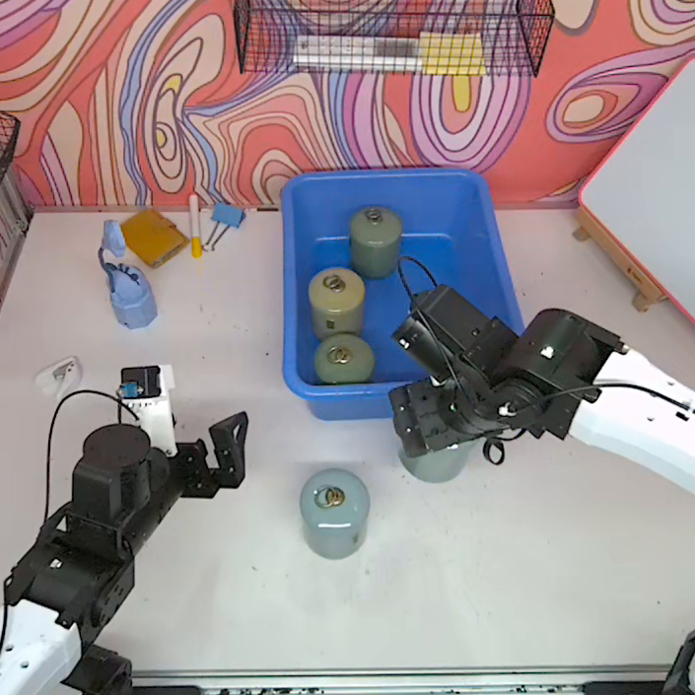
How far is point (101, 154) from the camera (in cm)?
118.2
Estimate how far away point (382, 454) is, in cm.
93.8
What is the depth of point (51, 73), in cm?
106.6
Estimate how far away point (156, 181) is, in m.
1.22
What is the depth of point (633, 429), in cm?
47.6
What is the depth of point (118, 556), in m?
0.61
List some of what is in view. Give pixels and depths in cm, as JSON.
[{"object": "amber square block", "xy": [155, 238], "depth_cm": 116.8}, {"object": "yellow box in basket", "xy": [442, 52], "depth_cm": 83.6}, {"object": "wooden board easel", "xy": [644, 287], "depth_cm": 106.7}, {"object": "blue spray bottle", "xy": [130, 298], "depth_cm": 102.3}, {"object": "blue small clip", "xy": [226, 216], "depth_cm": 121.8}, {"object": "green tea canister front", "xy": [338, 356], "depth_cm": 92.5}]
